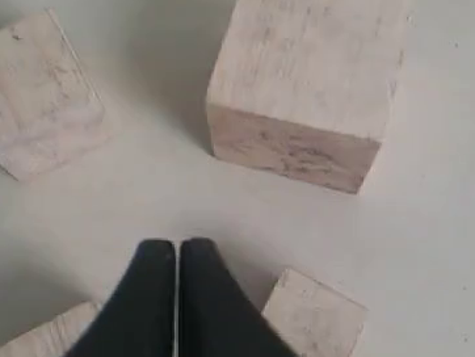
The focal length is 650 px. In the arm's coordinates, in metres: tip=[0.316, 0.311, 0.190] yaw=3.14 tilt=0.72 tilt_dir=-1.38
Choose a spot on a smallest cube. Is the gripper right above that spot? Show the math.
Smallest cube: pixel (319, 324)
Going straight down, the gripper lands at: (238, 319)
Error right in the image ≈ 0.036 m
Error up in the image ≈ -0.003 m
Image right, in the arm's axes = (cos(yaw), sin(yaw)) = (cos(3.14), sin(3.14)) = (-1.000, 0.002)
Image up, in the arm's axes = (-sin(yaw), cos(yaw)) = (-0.002, -1.000)
Move = error right * image right + error up * image up = 0.036 * (-1.000, 0.002) + (-0.003) * (-0.002, -1.000) = (-0.036, 0.003) m
Goal = tip + move = (0.316, 0.311) + (-0.036, 0.003) = (0.280, 0.314) m
Length of the move = sqrt((-0.036)^2 + 0.003^2) = 0.036 m
Lined up (within 0.02 m)? 0.036 >= 0.02, so no
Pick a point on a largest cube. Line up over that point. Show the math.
Largest cube: pixel (312, 72)
Going straight down, the gripper lands at: (238, 319)
Error right in the image ≈ 0.038 m
Error up in the image ≈ 0.098 m
Image right, in the arm's axes = (cos(yaw), sin(yaw)) = (cos(3.14), sin(3.14)) = (-1.000, 0.002)
Image up, in the arm's axes = (-sin(yaw), cos(yaw)) = (-0.002, -1.000)
Move = error right * image right + error up * image up = 0.038 * (-1.000, 0.002) + 0.098 * (-0.002, -1.000) = (-0.038, -0.098) m
Goal = tip + move = (0.316, 0.311) + (-0.038, -0.098) = (0.278, 0.213) m
Length of the move = sqrt((-0.038)^2 + (-0.098)^2) = 0.105 m
Lined up before moving (within 0.02 m)? 0.105 >= 0.02, so no
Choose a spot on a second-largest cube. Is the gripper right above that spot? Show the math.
Second-largest cube: pixel (29, 93)
Going straight down, the gripper lands at: (238, 319)
Error right in the image ≈ -0.093 m
Error up in the image ≈ 0.099 m
Image right, in the arm's axes = (cos(yaw), sin(yaw)) = (cos(3.14), sin(3.14)) = (-1.000, 0.002)
Image up, in the arm's axes = (-sin(yaw), cos(yaw)) = (-0.002, -1.000)
Move = error right * image right + error up * image up = -0.093 * (-1.000, 0.002) + 0.099 * (-0.002, -1.000) = (0.093, -0.099) m
Goal = tip + move = (0.316, 0.311) + (0.093, -0.099) = (0.409, 0.212) m
Length of the move = sqrt(0.093^2 + (-0.099)^2) = 0.136 m
Lined up (within 0.02 m)? 0.136 >= 0.02, so no
